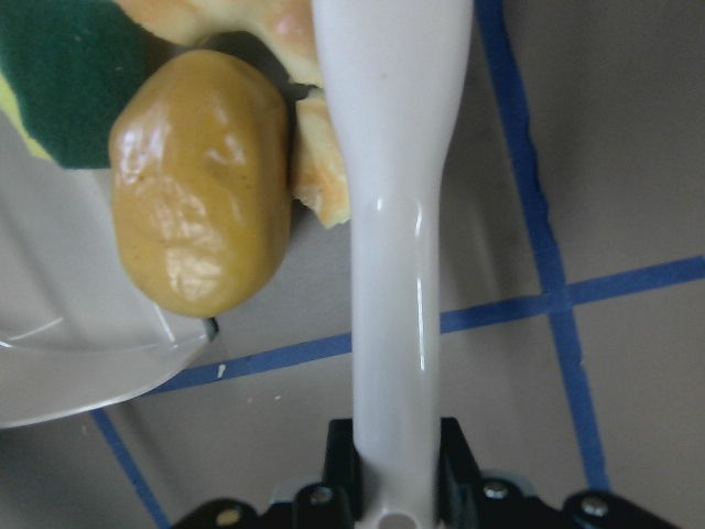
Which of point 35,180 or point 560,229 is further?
point 35,180

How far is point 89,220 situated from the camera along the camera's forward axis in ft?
0.743

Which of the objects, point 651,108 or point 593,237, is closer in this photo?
point 651,108

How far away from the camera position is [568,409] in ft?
0.733

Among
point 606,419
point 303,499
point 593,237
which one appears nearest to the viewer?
point 303,499

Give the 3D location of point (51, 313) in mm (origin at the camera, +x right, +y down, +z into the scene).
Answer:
(-148, 23, 249)

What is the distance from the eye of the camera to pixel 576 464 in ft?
0.766

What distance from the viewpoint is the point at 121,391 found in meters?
0.223

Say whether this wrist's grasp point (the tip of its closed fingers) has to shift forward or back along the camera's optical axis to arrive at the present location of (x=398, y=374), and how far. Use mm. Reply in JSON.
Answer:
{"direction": "back", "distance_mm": 33}

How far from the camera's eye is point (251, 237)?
0.537 feet

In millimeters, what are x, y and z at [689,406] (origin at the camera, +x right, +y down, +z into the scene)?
(140, 58, 213)

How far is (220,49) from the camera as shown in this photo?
185mm

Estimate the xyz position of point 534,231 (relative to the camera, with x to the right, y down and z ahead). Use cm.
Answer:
(7.0, -1.3, 19.7)

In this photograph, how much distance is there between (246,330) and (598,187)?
15.9cm

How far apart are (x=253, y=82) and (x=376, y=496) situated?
12.9cm

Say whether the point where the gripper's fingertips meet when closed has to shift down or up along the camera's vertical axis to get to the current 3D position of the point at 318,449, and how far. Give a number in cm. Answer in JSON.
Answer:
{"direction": "down", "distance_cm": 3.4}

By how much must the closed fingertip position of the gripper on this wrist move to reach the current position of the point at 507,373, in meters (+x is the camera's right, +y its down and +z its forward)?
(0.054, -0.011, 0.062)

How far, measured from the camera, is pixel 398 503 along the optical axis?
130mm

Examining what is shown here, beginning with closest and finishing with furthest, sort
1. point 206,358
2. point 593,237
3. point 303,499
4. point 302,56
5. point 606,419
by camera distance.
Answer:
point 303,499 < point 302,56 < point 593,237 < point 606,419 < point 206,358

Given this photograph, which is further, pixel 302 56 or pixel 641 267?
pixel 641 267

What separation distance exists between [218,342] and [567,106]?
0.179 m

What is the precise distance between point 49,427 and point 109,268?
12.0cm

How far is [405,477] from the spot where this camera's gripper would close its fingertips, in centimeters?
3.1

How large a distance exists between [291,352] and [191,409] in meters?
0.068

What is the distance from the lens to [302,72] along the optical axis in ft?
0.544

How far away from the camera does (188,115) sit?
6.00 inches
